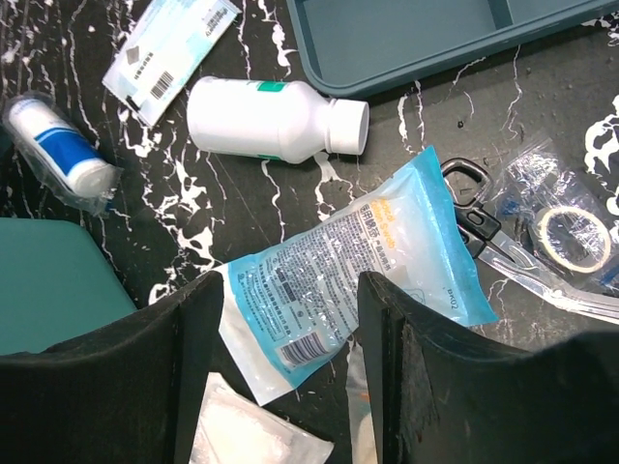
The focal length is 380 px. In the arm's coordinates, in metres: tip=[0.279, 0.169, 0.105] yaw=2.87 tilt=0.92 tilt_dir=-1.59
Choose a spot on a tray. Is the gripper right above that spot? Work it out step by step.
Tray: pixel (362, 47)
Where the gripper would land: (329, 265)
Offset right in the image ≈ 0.015 m
Offset up in the image ≈ 0.131 m
Image right, in the arm's axes = (cos(yaw), sin(yaw)) = (cos(2.87), sin(2.87)) = (-0.963, 0.268)
Image up, in the arm's axes = (-sin(yaw), cos(yaw)) = (-0.268, -0.963)
Move = offset right × image right + offset up × image up = 0.015 × (-0.963, 0.268) + 0.131 × (-0.268, -0.963) = (-0.050, -0.122) m
Goal = tip + move = (0.279, 0.169) + (-0.050, -0.122) = (0.229, 0.047) m
Length of the move = √((-0.050)² + (-0.122)²) = 0.132 m
Lined up (within 0.02 m)? 0.132 ≥ 0.02, so no
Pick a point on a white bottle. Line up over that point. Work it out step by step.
White bottle: pixel (248, 118)
Where the gripper would land: (329, 265)
Offset right in the image ≈ -0.040 m
Offset up in the image ≈ 0.080 m
Image right, in the arm's axes = (cos(yaw), sin(yaw)) = (cos(2.87), sin(2.87)) = (-0.963, 0.268)
Image up, in the arm's axes = (-sin(yaw), cos(yaw)) = (-0.268, -0.963)
Move = offset right × image right + offset up × image up = -0.040 × (-0.963, 0.268) + 0.080 × (-0.268, -0.963) = (0.017, -0.088) m
Goal = tip + move = (0.279, 0.169) + (0.017, -0.088) = (0.296, 0.081) m
Length of the move = √(0.017² + (-0.088)²) = 0.090 m
Lined up before the move (within 0.02 m)? 0.090 ≥ 0.02, so no
